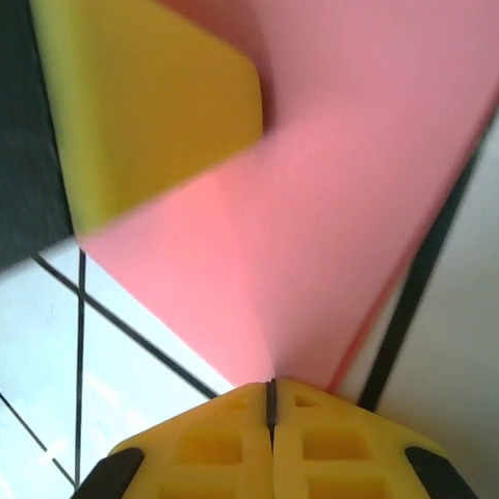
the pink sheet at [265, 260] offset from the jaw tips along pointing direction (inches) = 0.5
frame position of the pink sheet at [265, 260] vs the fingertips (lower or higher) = higher
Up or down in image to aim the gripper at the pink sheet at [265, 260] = up
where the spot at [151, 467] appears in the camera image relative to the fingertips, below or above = below
